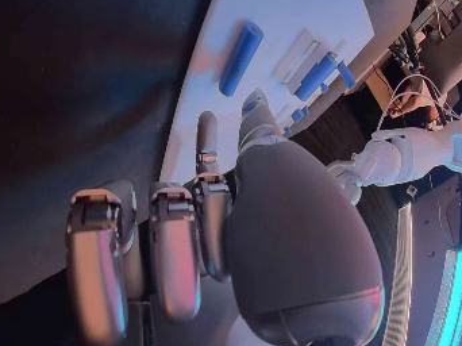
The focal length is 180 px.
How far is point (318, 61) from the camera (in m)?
0.184
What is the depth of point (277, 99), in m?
0.259
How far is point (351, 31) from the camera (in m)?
0.213
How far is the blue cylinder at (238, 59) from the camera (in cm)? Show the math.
Physical span: about 4.9 cm
Edges: (221, 93), (256, 24)
Span in pixels = sqrt((256 - 221)^2 + (93 - 24)^2) = 77 px
Distance = focal length * physical span / span in pixels = 180 * 4.9 / 77 = 11.5 cm
